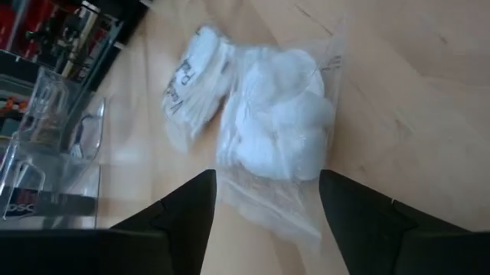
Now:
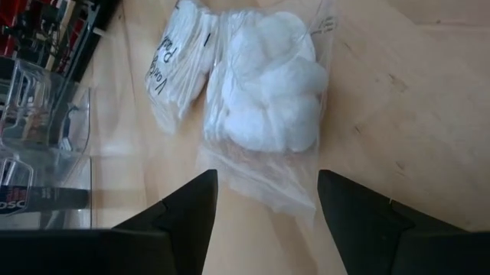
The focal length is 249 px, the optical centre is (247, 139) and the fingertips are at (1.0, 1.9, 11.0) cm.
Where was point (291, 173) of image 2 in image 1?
[298, 201]
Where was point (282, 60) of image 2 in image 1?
[292, 94]
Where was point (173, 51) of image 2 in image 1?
[191, 75]
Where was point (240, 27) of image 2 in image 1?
[255, 61]
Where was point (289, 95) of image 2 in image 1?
[297, 126]
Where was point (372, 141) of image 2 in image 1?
[375, 180]
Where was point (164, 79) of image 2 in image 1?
[180, 101]
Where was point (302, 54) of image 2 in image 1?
[312, 89]
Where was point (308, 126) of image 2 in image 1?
[314, 157]
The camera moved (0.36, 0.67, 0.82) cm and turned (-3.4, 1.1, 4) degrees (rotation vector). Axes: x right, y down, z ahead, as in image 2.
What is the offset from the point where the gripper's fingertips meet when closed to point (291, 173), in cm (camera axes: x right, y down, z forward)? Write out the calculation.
Match in image 1: (298, 201)
Lens distortion: small
With the camera's turn undone = (298, 201) rotated by (3.4, -1.1, -4) degrees = (296, 182)
Parallax in y = 182 - 173 = 9 px, too small to triangulate
Depth by eye: about 12.7 cm
Right of the camera = (x - centre x) * depth / focal length = (291 - 247) * 12.7 / 249 = 2.2 cm
Down from the camera = (y - centre y) * depth / focal length = (173 - 139) * 12.7 / 249 = 1.7 cm
From the fingertips = (right, down, depth) - fingertips = (2.2, 1.7, 12.7) - (1.0, 1.9, 11.0) = (1.2, -0.2, 1.7) cm
If I closed now, would that point be between the fingertips? no
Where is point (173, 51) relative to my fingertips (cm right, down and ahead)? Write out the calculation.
Match in image 1: (191, 75)
Lens distortion: small
With the camera's turn undone = (191, 75) rotated by (3.4, -1.1, -4) degrees = (180, 63)
Parallax in y = 63 - 51 = 12 px
Pixels from centre = 63 - 139 = -76 px
Depth = (focal length * move down - pixels from centre * move ahead) / parallax = (249 * 0.67 - (-76) * 0.82) / 12 = (166.83 - (-62.32)) / 12 = 229.15 / 12 = 19.1 cm
Right of the camera = (x - centre x) * depth / focal length = (173 - 247) * 19.1 / 249 = -5.7 cm
Down from the camera = (y - centre y) * depth / focal length = (51 - 139) * 19.1 / 249 = -6.8 cm
From the fingertips = (right, down, depth) - fingertips = (-5.7, -6.8, 19.1) - (1.0, 1.9, 11.0) = (-6.7, -8.7, 8.1) cm
If I closed now, would that point be between the fingertips? no
